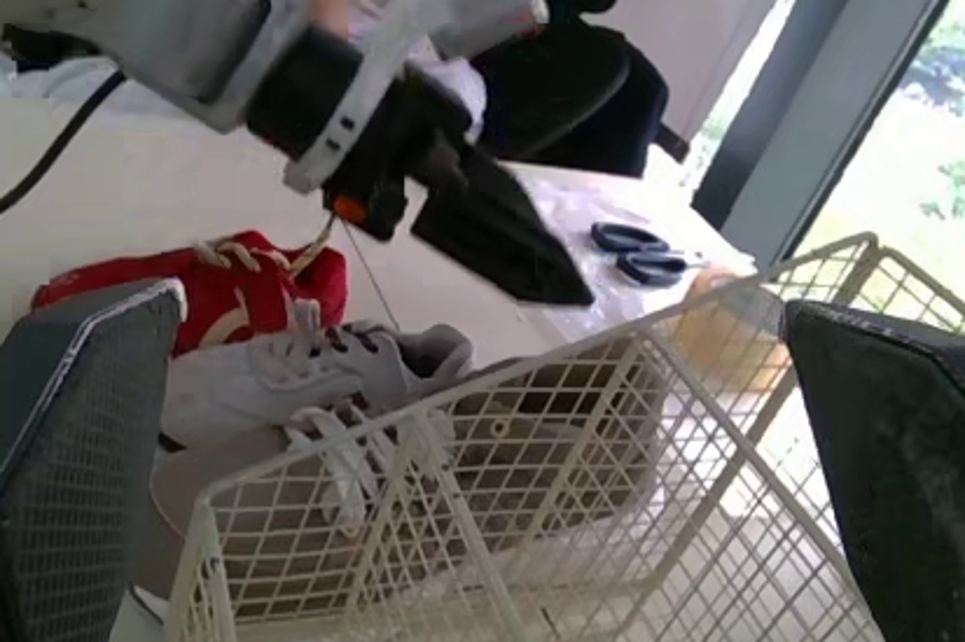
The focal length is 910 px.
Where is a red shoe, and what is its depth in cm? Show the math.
Position in the image: (244, 283)
Edge pixels: (182, 247), (200, 346)
Size in pixels = sqrt((200 - 182)^2 + (346 - 247)^2) = 101 px
True size: about 5.2 cm
Depth = focal length * true size / size in pixels = 910 * 5.2 / 101 = 46.9 cm
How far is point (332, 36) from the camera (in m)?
0.334
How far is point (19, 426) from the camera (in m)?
0.066
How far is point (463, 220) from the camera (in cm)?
35.2
